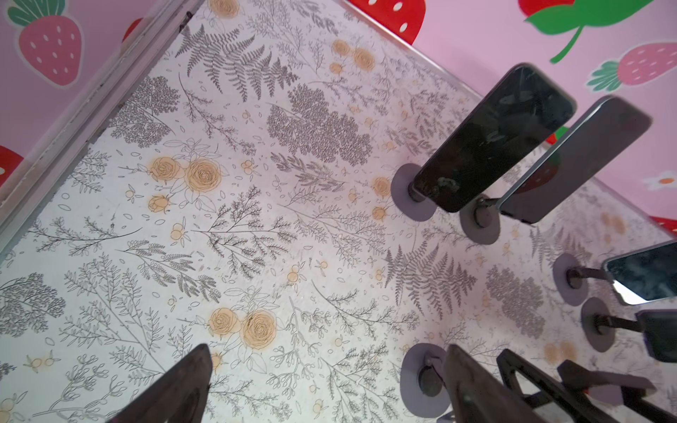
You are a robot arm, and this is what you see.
1. If this photo were rotated 90 degrees counterclockwise, would the phone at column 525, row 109 end up nearer the bottom or top?
top
2. If a wipe transition reveals the image starting from the left edge, is the gripper revealed before or after the phone?
before
